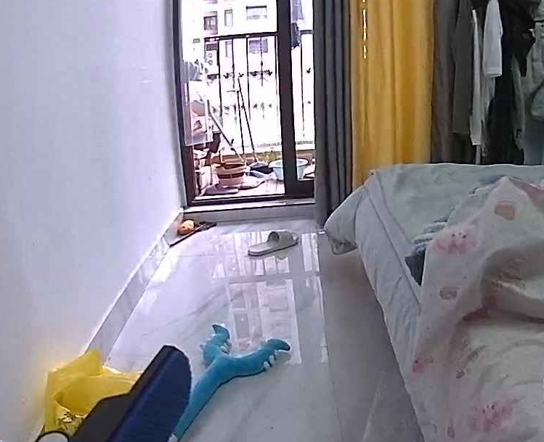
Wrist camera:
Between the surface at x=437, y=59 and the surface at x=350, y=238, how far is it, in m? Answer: 1.12 meters
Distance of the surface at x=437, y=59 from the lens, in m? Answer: 1.99 meters
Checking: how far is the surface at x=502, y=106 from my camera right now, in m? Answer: 1.85 meters
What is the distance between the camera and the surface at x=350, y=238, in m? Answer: 1.52 meters
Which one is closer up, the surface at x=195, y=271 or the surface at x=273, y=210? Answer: the surface at x=195, y=271
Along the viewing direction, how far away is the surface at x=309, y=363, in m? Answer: 1.21 meters
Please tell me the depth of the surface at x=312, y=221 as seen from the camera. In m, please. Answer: 2.34 meters
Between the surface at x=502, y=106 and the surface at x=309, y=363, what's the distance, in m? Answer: 1.51 meters
